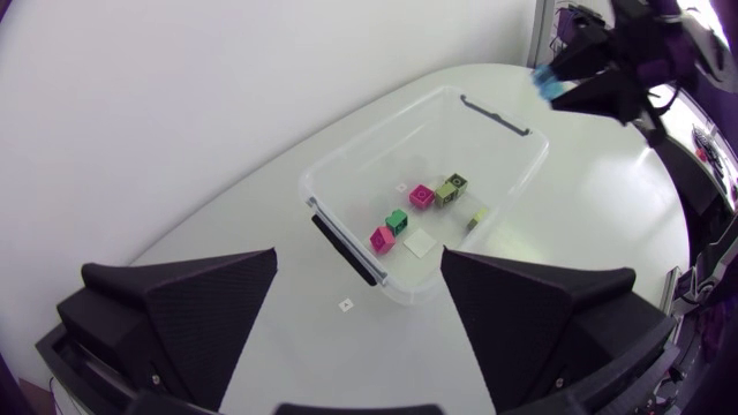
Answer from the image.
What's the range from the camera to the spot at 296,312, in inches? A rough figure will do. 14 in
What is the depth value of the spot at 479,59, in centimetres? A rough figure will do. 88 cm
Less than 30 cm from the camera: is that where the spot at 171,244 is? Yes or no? no
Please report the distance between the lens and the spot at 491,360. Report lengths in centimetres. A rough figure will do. 6 cm
